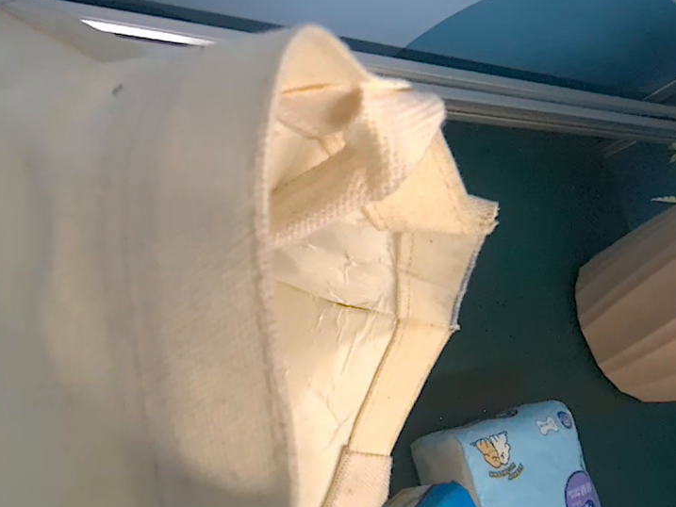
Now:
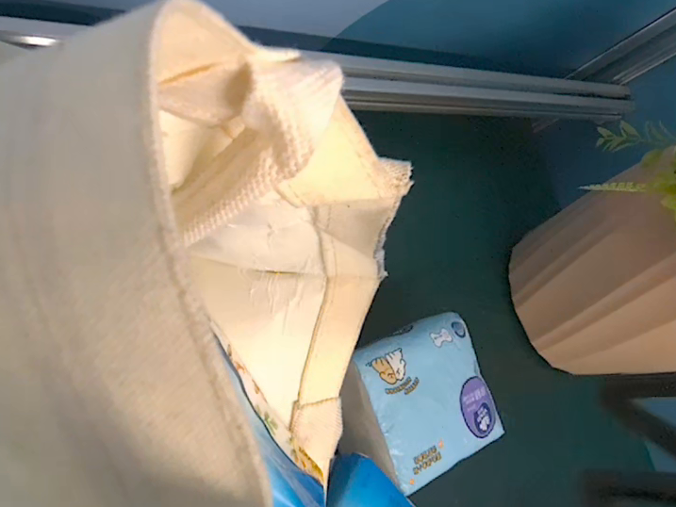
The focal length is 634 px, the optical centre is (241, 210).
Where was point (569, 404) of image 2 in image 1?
[639, 432]
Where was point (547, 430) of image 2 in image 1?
[615, 455]
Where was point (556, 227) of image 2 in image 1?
[627, 246]
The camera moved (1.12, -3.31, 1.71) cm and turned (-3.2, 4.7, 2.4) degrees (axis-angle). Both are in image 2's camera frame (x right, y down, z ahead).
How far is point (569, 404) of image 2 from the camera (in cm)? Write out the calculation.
In image 1: (639, 432)
Lens distortion: small, but non-square pixels can throw off triangulation
Depth by eye ≈ 64.7 cm
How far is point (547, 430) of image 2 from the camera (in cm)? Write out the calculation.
In image 1: (615, 455)
Lens distortion: small, but non-square pixels can throw off triangulation
Depth by eye ≈ 61.7 cm
